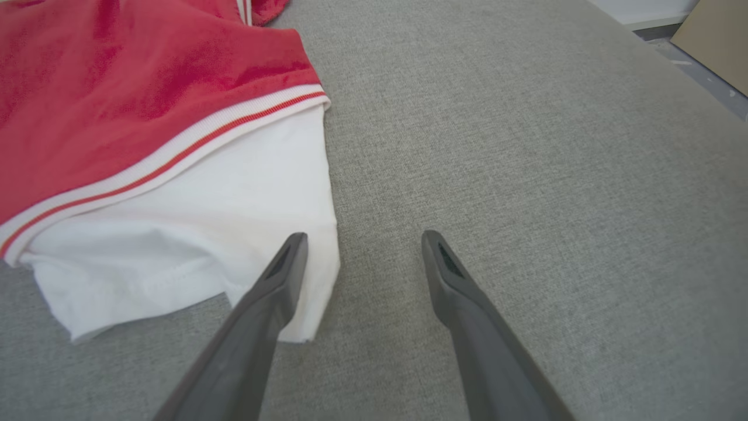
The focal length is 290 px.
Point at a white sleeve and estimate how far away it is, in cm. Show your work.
Position in the image: (193, 216)
Endpoints: (70, 334), (334, 211)
Apparent span = √((334 - 70)² + (334 - 211)²) = 291 px
Actual span ≈ 11.2 cm
Distance = focal length · actual span / apparent span = 290 · 11.2 / 291 = 11.2 cm
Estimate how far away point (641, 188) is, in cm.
13.3
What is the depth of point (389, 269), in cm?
12.0
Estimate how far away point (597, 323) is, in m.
0.109
